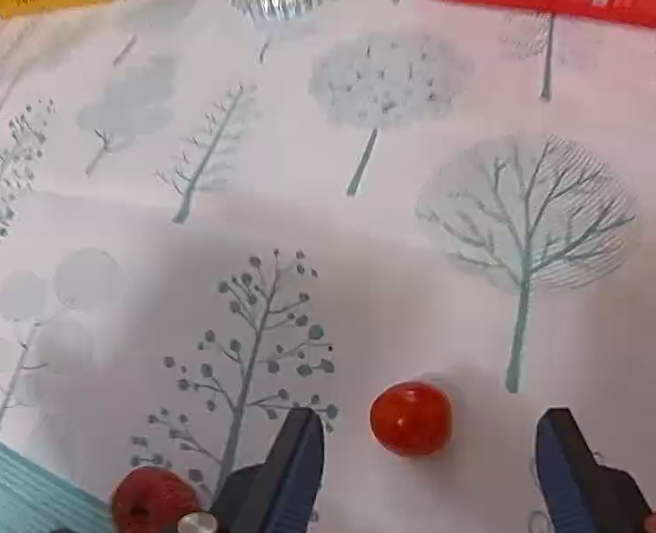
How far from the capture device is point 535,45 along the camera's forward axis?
0.276 m

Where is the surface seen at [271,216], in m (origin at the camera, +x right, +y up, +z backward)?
(-0.026, 0.022, -0.249)

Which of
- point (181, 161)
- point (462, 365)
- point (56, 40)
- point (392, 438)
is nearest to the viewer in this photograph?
point (392, 438)

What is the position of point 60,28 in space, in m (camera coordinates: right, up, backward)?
(-0.236, 0.198, -0.395)

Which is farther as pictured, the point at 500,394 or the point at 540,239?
the point at 540,239

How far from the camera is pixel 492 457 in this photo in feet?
0.589

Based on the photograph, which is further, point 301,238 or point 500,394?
point 301,238

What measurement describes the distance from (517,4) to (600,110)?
0.094m

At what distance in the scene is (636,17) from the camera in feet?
0.866

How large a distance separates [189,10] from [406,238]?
25.5 centimetres

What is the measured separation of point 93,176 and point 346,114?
0.147 m

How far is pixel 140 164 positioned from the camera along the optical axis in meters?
0.285

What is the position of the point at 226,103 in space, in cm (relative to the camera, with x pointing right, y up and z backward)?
(-5.9, 9.1, -29.5)

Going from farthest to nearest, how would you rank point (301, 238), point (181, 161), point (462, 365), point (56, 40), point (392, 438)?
point (56, 40) > point (181, 161) > point (301, 238) > point (462, 365) > point (392, 438)

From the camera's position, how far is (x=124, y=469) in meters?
0.205

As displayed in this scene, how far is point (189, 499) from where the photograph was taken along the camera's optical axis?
0.178 m

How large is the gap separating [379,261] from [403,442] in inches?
3.18

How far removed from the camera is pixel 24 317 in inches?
9.95

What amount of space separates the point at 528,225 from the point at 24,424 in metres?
0.248

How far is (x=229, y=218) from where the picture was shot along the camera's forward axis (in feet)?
0.833

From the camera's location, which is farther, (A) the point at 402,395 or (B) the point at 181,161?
(B) the point at 181,161

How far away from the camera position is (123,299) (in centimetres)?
24.4

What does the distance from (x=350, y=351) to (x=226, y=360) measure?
0.051 m
